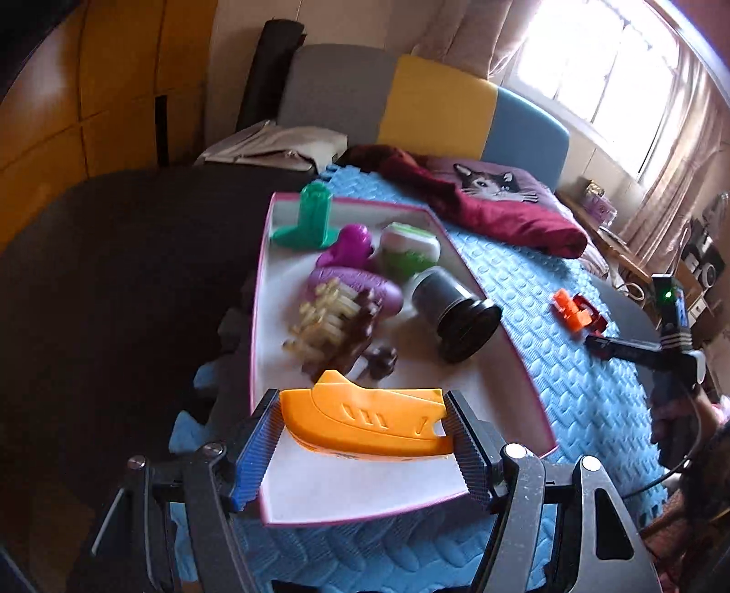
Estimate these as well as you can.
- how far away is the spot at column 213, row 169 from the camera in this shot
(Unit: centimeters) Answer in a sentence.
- From the lens, the spot at column 213, row 169 is about 41.7 cm away.
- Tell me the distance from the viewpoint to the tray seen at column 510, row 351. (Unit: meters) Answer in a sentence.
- From where the picture was taken, the tray seen at column 510, row 351 is about 0.202 m away.
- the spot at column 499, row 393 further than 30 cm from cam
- no
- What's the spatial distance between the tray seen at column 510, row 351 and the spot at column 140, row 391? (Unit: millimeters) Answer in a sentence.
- From the tray seen at column 510, row 351 to the spot at column 140, row 391 it is 286 mm.
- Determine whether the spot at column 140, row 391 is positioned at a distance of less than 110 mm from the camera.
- no
